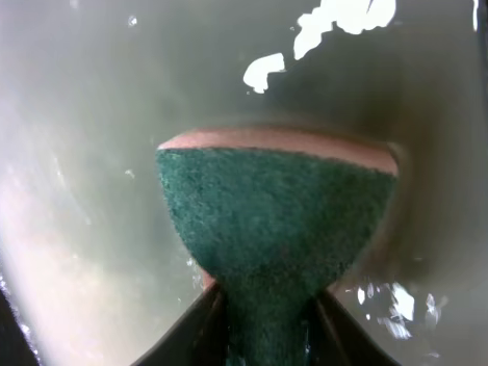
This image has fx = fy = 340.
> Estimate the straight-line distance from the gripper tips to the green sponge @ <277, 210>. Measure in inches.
1.5 inches
